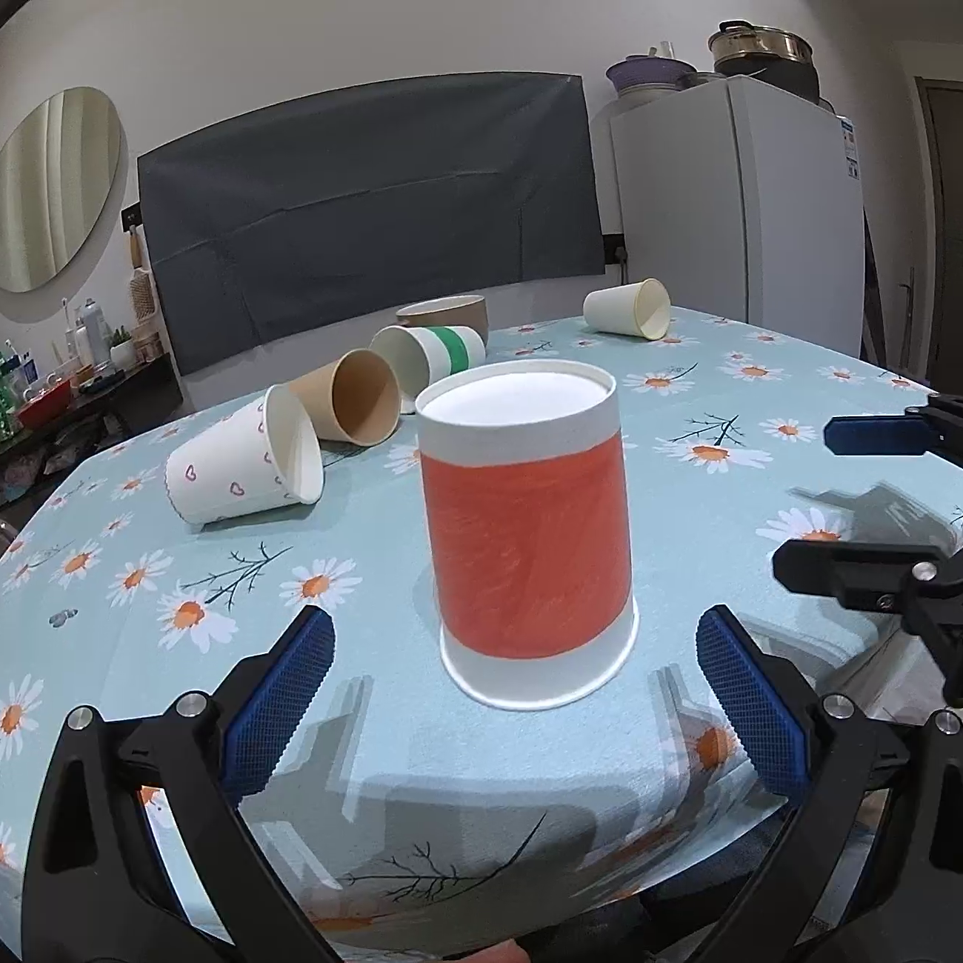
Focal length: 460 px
If the orange-banded paper cup located at (520, 443) stays put and the brown cup located at (351, 395) is nudged sideways toward it, is the brown cup located at (351, 395) nudged left or right?
Answer: right
If a spotlight sweeping sideways lit the small white cup located at (635, 309) first and then the brown cup located at (351, 395), which way was it moving, right or left?
Answer: left
To centre the small white cup located at (635, 309) in the shot, which way should the camera pan, right or left?
Answer: right
Imagine arms parked at each side of the frame. Which arm, left or right, would need to stretch more to reach the fridge located at (738, 178)?
Answer: left
